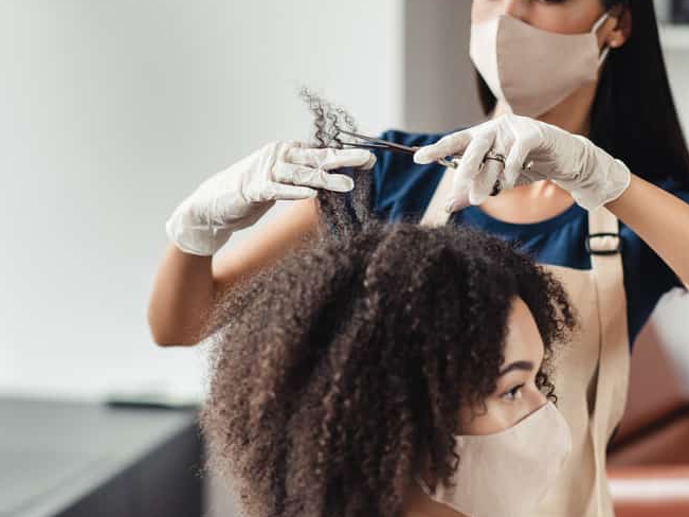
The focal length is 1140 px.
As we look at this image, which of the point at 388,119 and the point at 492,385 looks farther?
the point at 388,119

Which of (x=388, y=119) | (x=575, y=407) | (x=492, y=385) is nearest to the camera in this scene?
(x=492, y=385)

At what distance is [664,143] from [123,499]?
1.38 m

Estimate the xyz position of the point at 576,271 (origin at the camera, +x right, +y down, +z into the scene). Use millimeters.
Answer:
(267, 15, 1308)

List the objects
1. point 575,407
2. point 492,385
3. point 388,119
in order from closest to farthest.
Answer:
1. point 492,385
2. point 575,407
3. point 388,119

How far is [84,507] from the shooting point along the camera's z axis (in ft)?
6.78

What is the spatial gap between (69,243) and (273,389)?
66.7 inches

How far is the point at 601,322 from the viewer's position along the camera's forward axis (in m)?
1.31

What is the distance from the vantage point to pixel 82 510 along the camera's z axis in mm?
2060

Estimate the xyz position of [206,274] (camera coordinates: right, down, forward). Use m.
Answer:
(-0.15, 0.02, 1.28)

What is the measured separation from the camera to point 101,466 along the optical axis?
2188 mm

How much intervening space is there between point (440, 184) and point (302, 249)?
0.89 feet

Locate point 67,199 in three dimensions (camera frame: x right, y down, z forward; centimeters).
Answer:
(-62, -13, 260)

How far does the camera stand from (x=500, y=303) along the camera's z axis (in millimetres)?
1033

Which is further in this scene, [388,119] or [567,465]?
[388,119]

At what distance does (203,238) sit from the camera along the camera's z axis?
121cm

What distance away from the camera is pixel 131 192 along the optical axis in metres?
2.57

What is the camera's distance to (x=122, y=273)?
2596mm

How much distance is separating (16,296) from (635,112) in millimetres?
1776

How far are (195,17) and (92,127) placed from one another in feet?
1.12

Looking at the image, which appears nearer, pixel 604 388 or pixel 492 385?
pixel 492 385

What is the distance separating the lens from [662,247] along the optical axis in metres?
1.15

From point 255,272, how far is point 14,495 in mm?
960
